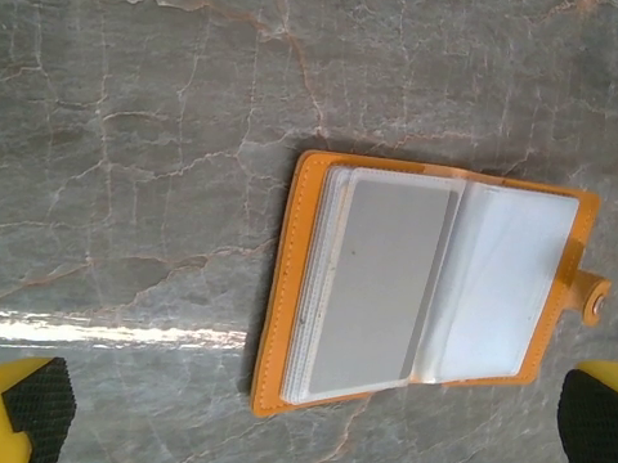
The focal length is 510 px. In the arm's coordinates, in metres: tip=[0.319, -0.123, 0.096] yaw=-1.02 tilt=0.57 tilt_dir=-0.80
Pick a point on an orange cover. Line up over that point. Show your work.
Orange cover: pixel (577, 290)
Where the gripper would land: (176, 231)
Error right in the image ≈ 0.179 m
Error up in the image ≈ -0.063 m
Image right, in the arm's axes = (cos(yaw), sin(yaw)) = (cos(-1.02), sin(-1.02)) = (0.523, -0.852)
Image up, in the arm's axes = (-sin(yaw), cos(yaw)) = (0.852, 0.523)
Move = error right × image right + error up × image up = 0.179 × (0.523, -0.852) + (-0.063) × (0.852, 0.523) = (0.040, -0.185) m
Target = tip + move = (0.319, -0.123) + (0.040, -0.185) = (0.359, -0.308) m
Distance to move = √(0.040² + (-0.185)²) = 0.189 m
Lined up before moving (within 0.02 m)? 0.189 ≥ 0.02, so no
